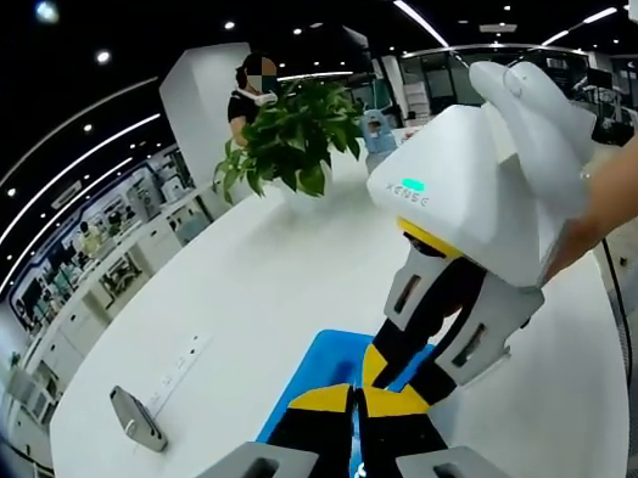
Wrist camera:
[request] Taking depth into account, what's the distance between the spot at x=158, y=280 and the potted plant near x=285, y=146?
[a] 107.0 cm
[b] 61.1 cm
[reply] b
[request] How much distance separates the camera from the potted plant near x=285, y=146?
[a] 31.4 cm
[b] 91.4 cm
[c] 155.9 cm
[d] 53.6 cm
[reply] d
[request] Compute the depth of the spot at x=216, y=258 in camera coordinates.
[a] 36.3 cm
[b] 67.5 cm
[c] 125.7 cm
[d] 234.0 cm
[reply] b
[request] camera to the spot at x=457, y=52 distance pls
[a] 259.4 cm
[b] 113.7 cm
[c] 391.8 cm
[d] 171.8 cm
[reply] c
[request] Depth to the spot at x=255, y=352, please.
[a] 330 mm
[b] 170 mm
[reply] a
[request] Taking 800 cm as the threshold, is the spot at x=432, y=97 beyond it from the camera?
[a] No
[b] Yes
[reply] a
